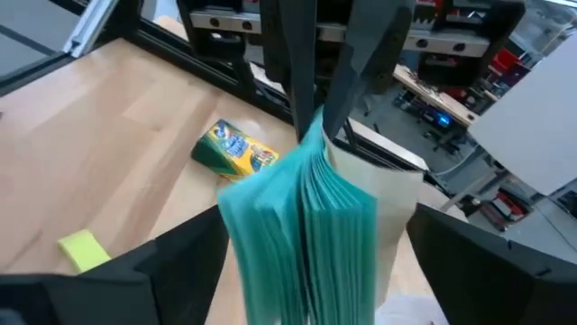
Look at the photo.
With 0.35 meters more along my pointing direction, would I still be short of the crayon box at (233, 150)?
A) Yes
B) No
B) No
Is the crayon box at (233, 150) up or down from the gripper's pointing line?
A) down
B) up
A) down
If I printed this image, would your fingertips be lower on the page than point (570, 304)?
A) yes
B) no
B) no
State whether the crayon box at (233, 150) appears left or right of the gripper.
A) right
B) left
B) left
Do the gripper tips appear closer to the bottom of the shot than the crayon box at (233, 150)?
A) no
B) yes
B) yes
